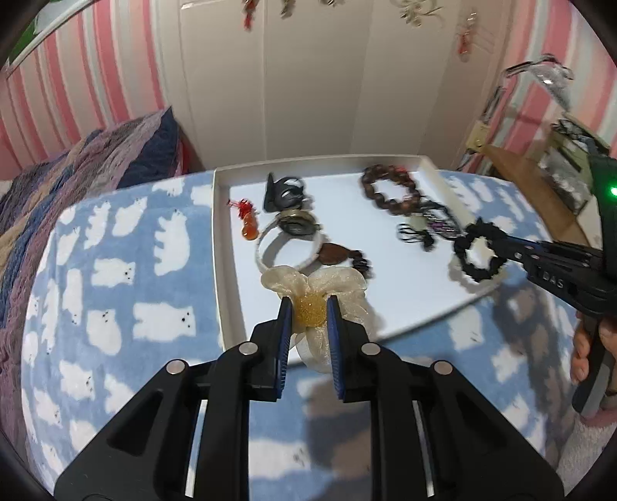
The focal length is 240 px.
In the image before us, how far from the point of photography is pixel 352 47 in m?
0.670

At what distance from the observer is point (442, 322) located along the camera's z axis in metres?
0.223

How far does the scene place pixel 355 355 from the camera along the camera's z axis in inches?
3.03

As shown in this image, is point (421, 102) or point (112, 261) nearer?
point (112, 261)

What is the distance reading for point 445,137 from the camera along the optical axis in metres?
1.043

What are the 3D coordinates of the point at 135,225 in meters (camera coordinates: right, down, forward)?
(-0.231, -0.029, 0.255)

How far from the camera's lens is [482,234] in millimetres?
191

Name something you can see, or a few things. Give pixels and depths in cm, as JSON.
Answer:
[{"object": "cream scrunchie", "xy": [312, 285], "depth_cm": 13.7}, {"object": "blanket", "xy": [116, 270], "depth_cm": 21.6}]

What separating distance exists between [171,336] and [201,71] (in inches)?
36.36

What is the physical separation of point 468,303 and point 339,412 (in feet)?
0.643

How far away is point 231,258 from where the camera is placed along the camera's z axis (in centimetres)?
24.4

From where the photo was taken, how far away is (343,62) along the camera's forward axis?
724mm

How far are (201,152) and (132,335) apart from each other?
981mm

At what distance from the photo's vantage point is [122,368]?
0.521ft

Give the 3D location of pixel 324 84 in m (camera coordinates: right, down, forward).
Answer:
(0.061, -0.658, 0.799)

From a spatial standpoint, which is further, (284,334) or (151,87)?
(151,87)

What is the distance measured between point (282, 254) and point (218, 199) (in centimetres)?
10.3
